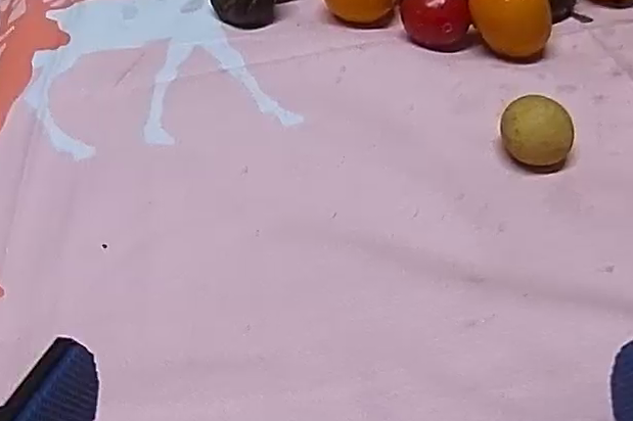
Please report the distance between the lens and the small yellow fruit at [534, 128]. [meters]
0.209 meters
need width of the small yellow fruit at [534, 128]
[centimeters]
2.6 centimeters
